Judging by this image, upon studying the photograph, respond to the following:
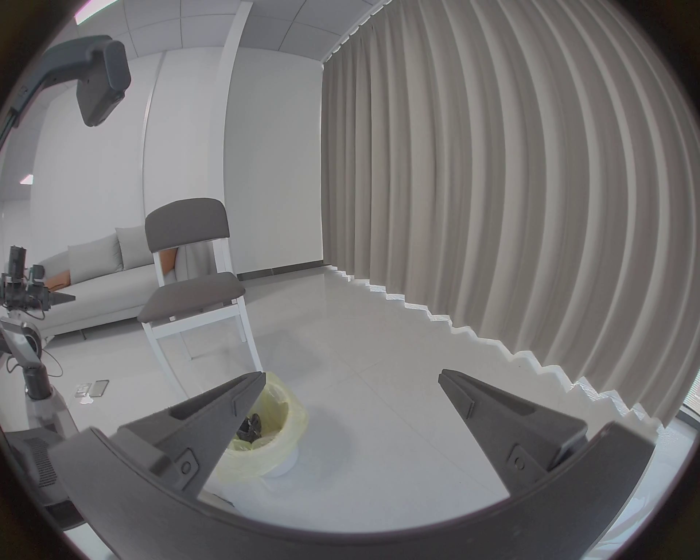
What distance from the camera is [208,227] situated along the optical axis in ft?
2.383

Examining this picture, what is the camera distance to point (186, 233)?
66.6 cm

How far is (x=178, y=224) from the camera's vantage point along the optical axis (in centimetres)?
63.6
